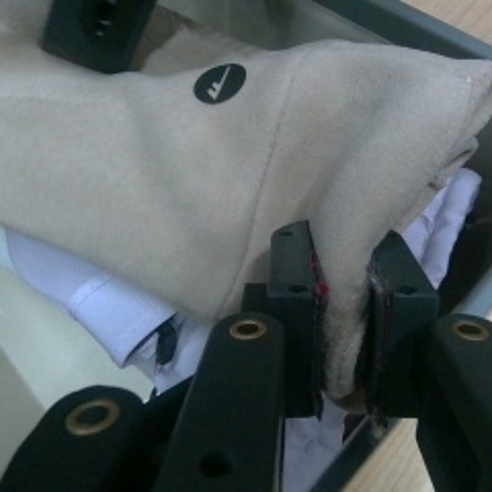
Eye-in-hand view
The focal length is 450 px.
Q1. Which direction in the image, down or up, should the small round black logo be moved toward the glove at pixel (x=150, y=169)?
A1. down

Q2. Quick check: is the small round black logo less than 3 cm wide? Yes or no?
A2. yes

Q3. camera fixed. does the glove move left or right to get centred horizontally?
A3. right

